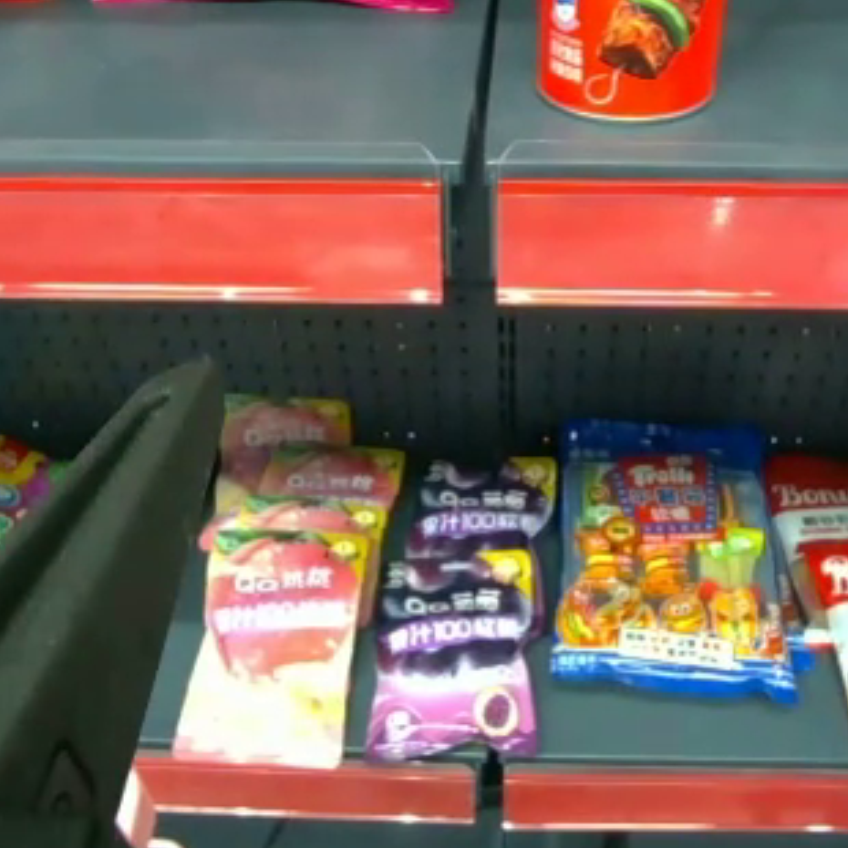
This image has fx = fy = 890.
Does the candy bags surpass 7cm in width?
yes
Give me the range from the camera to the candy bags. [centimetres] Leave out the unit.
60.6
